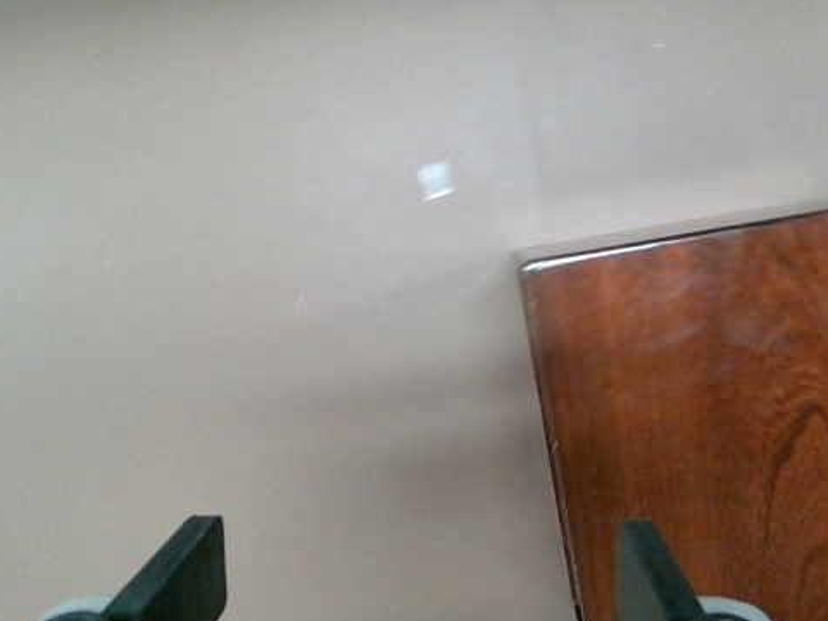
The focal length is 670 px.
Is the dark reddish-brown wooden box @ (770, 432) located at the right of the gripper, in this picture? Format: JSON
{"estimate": true}
